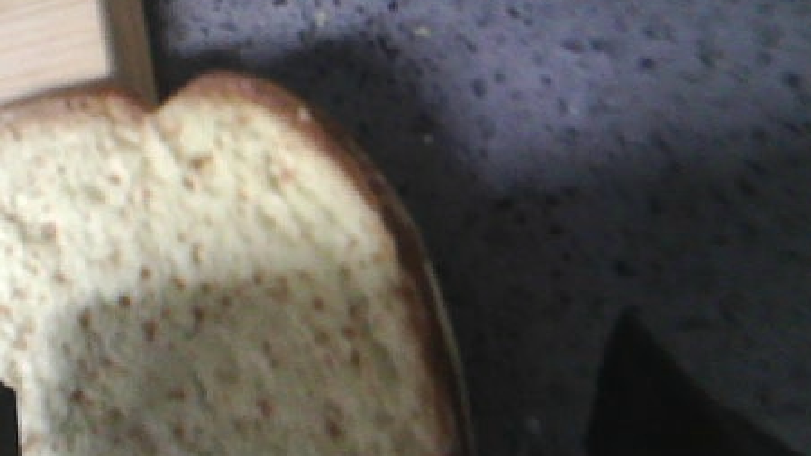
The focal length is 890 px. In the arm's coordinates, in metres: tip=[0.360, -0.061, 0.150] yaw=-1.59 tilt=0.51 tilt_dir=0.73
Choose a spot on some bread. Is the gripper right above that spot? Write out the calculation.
Bread: pixel (197, 285)
Where the gripper would land: (333, 404)
Offset right in the picture: about -0.020 m
Offset up in the picture: about 0.018 m
Picture right, in the arm's axes = (cos(yaw), sin(yaw)) = (cos(-1.59), sin(-1.59)) = (-0.019, -1.000)
Picture up, in the arm's axes = (-sin(yaw), cos(yaw)) = (1.000, -0.019)
Move = offset right * picture right + offset up * picture up = -0.020 * (-0.019, -1.000) + 0.018 * (1.000, -0.019) = (0.018, 0.020) m
New position = tip + move = (0.360, -0.061) + (0.018, 0.020) = (0.378, -0.041) m
Length of the move = sqrt(0.018^2 + 0.020^2) = 0.027 m
Lined up (within 0.02 m)? 0.027 >= 0.02, so no
